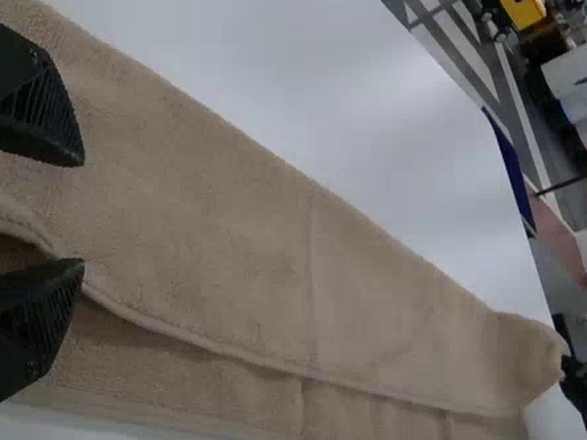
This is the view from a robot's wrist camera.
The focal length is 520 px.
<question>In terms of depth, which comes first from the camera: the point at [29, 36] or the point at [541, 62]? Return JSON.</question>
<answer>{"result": "point at [29, 36]"}</answer>
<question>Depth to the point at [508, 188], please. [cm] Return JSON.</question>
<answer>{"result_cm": 95.5}</answer>
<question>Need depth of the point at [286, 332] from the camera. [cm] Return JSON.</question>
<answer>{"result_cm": 31.3}</answer>
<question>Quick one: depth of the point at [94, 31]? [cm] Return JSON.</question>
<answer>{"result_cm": 29.0}</answer>
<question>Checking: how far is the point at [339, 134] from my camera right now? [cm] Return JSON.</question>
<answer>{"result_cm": 49.4}</answer>
